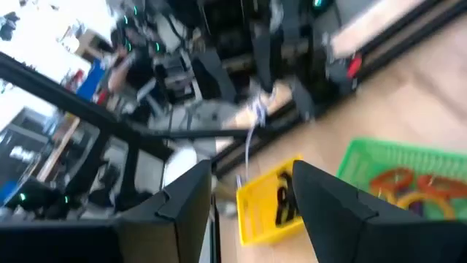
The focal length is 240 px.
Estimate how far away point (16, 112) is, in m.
4.110
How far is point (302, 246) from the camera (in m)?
0.382
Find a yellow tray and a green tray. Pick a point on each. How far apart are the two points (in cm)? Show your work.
Yellow tray: pixel (266, 204), depth ≈ 46.2 cm
Green tray: pixel (365, 163), depth ≈ 35.7 cm
Offset across the image ≈ 16.5 cm
Depth offset = 46.2 - 35.7 = 10.5 cm
Total distance = √(offset across the image² + depth offset²) = √(16.5² + 10.5²) = 19.6 cm
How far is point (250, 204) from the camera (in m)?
0.469
